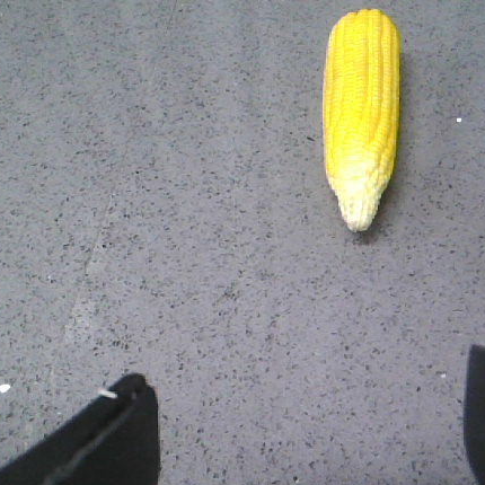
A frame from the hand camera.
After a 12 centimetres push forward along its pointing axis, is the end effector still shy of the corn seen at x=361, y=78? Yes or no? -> yes
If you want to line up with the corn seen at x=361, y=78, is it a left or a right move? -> From what I can see, right.
